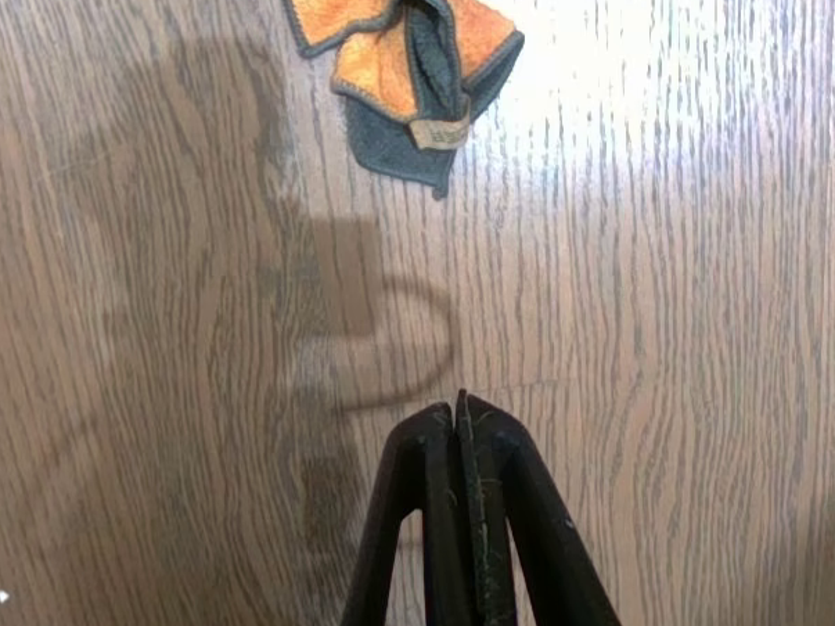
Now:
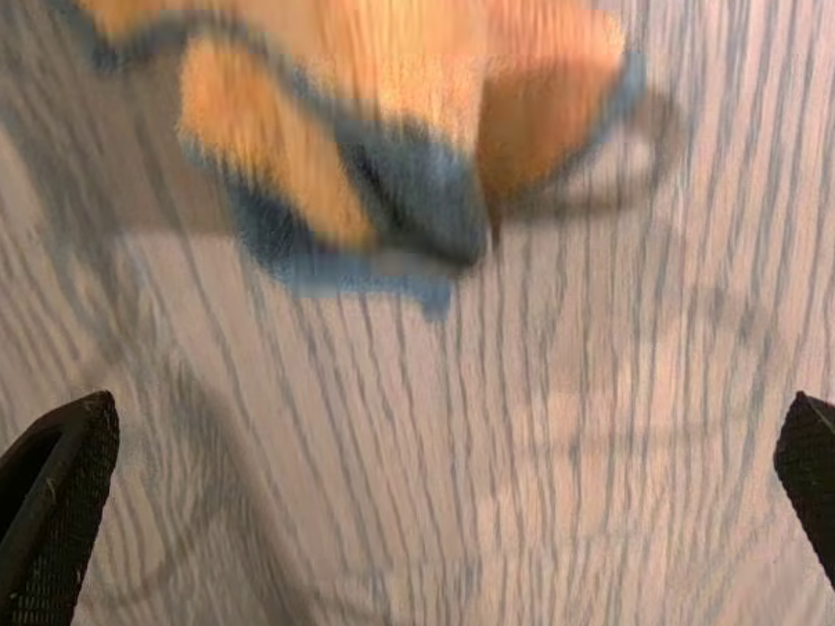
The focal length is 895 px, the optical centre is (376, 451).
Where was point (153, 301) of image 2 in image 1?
[300, 187]
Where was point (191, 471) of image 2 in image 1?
[301, 307]
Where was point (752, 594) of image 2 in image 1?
[644, 451]
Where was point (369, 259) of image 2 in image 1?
[411, 143]
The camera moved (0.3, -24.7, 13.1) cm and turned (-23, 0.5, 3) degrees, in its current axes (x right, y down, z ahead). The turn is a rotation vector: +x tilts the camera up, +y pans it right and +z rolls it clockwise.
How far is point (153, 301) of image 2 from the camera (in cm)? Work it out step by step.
In image 1: (300, 187)
Lens distortion: small
Corrected for the turn = (300, 187) rotated by (23, -0.5, -3) degrees = (245, -279)
Shift in y = -279 - 301 = -580 px
Pixels from centre = -279 - 451 = -730 px
Depth = (focal length * move down - pixels from centre * move ahead) / shift = (895 * (-24.7) - (-730) * 13.1) / (-580) = (-22106.5 - (-9563)) / (-580) = -12543.5 / (-580) = 21.6 cm
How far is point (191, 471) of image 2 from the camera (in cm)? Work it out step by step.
In image 1: (301, 307)
Lens distortion: small
Corrected for the turn = (301, 307) rotated by (23, -0.5, -3) degrees = (261, -106)
Shift in y = -106 - 471 = -577 px
Pixels from centre = -106 - 451 = -557 px
Depth = (focal length * move down - pixels from centre * move ahead) / shift = (895 * (-24.7) - (-557) * 13.1) / (-577) = (-22106.5 - (-7296.7)) / (-577) = -14809.8 / (-577) = 25.7 cm
